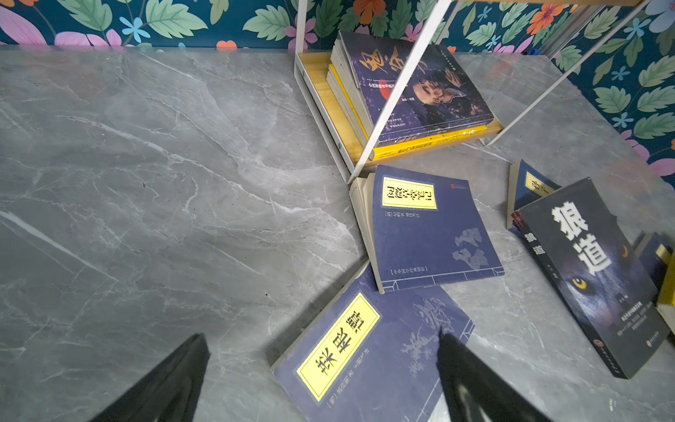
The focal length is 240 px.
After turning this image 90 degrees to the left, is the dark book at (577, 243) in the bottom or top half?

Top

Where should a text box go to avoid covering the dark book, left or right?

Left

